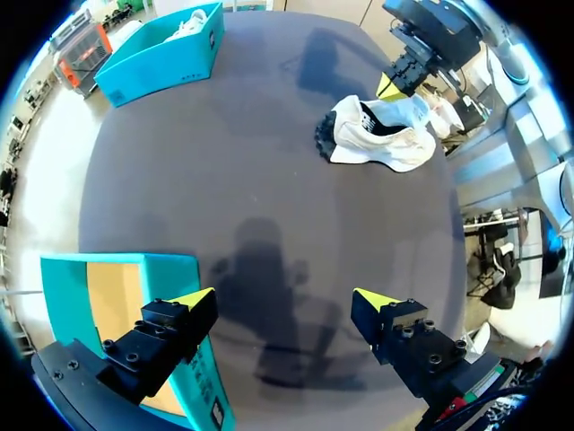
Input: Say whether the surface at (435, 245) is located less than 54 cm from the camera that shot this.
Output: Yep
Input: What depth would a depth sensor at the camera report for the surface at (388, 339)?
Output: Around 6.1 cm
Input: How much more distant than the surface at (388, 80) is the surface at (201, 273)?
Output: Around 9.6 cm
Input: How far does the surface at (312, 296) lie from the point of view of this shot?
Output: Around 27.9 cm
Input: Camera-to-surface at (443, 213) range?
Output: Around 34.8 cm
Input: How far from the surface at (312, 296) is the surface at (310, 323)?
Output: Around 4.6 cm
